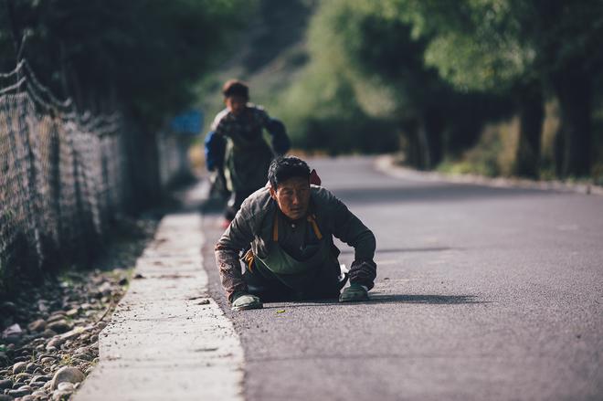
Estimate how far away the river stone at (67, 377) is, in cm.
1169.5
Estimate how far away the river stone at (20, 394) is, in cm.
1225.0
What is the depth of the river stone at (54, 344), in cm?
1539.8
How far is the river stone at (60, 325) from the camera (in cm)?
1695.3
